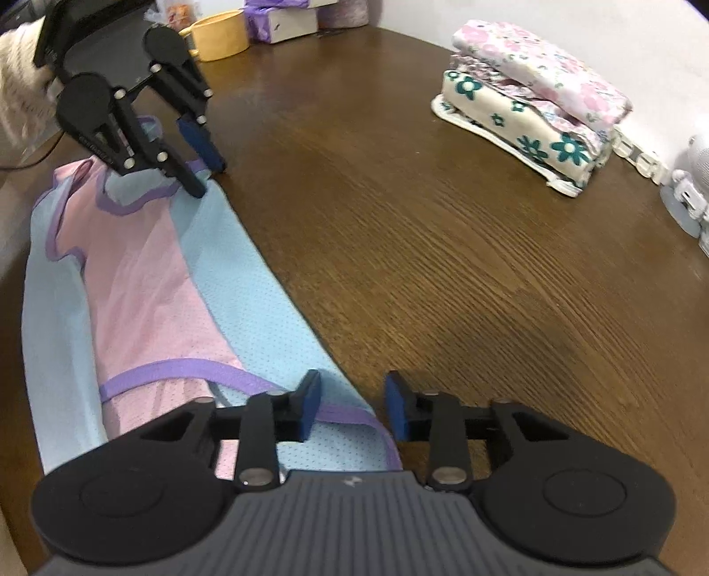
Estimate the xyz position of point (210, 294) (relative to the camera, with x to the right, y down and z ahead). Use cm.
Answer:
(-8.9, -0.3, 19.2)

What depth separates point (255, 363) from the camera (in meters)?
0.172

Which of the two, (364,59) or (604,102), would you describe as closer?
(604,102)

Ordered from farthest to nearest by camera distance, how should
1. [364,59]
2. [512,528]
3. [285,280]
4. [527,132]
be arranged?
1. [364,59]
2. [527,132]
3. [285,280]
4. [512,528]

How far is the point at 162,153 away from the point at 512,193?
0.277m

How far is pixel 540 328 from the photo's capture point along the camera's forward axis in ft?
0.605

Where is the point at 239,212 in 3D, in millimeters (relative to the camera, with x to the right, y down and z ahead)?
(-86, -65, 231)

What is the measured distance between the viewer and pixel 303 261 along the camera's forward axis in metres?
0.208

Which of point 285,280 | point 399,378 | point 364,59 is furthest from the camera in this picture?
point 364,59

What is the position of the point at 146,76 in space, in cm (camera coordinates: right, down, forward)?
(-15.7, -16.8, 17.0)

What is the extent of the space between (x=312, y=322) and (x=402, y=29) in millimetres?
622

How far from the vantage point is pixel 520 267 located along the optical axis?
0.678ft

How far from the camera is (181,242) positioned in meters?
0.213

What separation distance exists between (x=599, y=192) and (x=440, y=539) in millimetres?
350

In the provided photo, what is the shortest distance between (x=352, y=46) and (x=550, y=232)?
43.5 centimetres

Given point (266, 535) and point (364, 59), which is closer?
point (266, 535)

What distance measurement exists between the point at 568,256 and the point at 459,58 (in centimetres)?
21.6

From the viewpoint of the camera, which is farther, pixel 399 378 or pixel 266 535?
pixel 399 378

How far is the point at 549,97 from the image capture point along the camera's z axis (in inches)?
8.07

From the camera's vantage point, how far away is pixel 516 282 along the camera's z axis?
0.658 ft

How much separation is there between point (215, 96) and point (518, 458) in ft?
1.503

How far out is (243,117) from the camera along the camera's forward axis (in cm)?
30.3

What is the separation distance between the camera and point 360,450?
0.150 m
